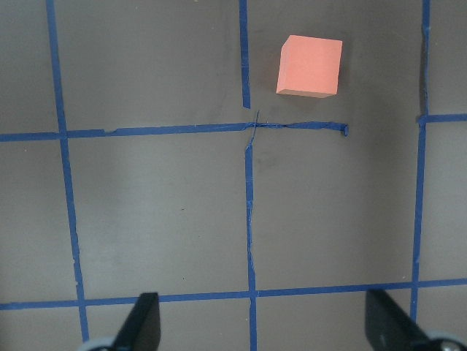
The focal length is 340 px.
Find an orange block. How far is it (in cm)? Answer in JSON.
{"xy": [310, 60], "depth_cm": 38.1}
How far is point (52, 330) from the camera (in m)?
0.487
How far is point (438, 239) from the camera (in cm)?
48.2
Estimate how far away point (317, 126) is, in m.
0.452
